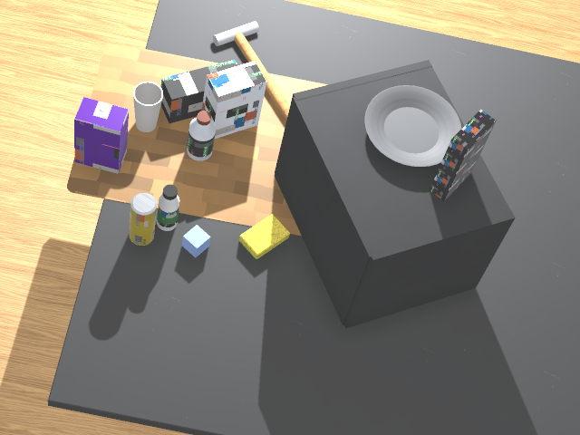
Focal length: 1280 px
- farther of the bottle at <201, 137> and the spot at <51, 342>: the spot at <51, 342>
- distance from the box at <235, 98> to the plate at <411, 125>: 41 cm
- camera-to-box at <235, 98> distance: 275 cm
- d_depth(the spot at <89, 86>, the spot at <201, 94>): 95 cm
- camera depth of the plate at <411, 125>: 258 cm
